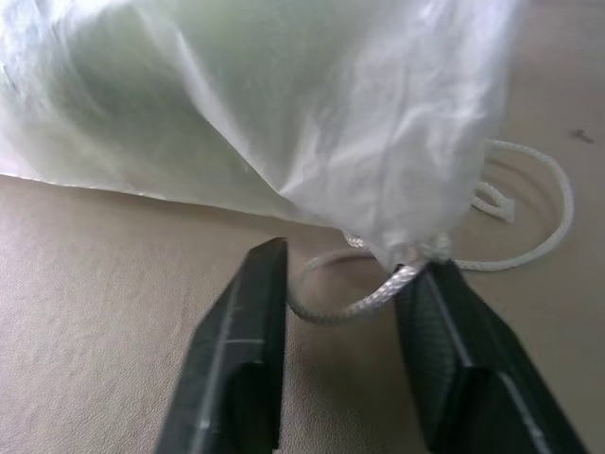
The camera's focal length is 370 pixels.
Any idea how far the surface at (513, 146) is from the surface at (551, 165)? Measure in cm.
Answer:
Approximately 1.2 centimetres
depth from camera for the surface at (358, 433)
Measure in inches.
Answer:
Approximately 3.0 inches
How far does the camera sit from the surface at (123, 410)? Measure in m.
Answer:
Approximately 0.087 metres
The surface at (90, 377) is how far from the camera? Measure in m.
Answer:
Approximately 0.093 metres
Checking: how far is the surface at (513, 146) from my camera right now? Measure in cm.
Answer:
Approximately 11.7 centimetres
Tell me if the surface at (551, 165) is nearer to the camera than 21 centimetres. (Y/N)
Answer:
Y
